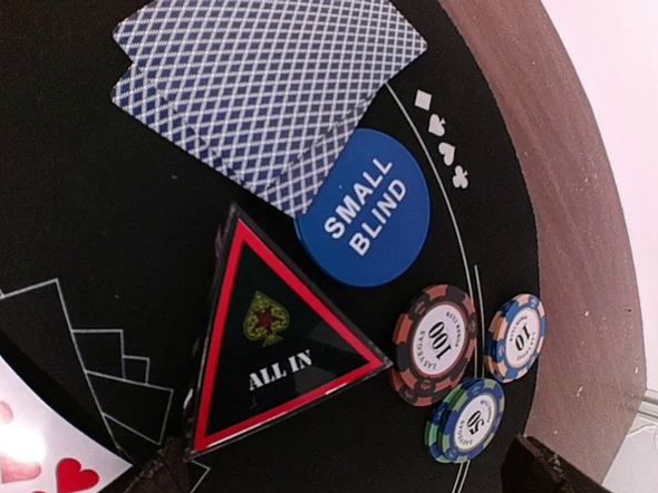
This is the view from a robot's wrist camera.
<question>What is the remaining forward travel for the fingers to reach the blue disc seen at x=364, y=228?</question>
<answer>0.046 m</answer>
